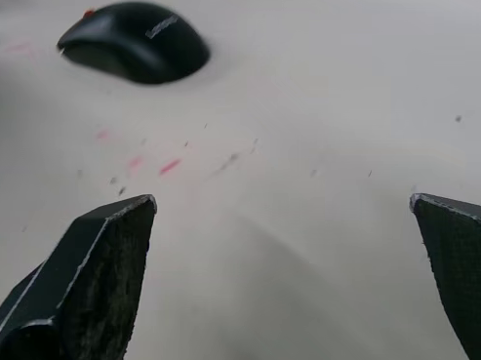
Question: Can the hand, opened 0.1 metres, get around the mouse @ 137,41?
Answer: yes

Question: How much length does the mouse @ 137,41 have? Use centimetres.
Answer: roughly 9.6 centimetres

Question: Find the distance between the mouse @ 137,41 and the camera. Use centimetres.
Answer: roughly 25.5 centimetres

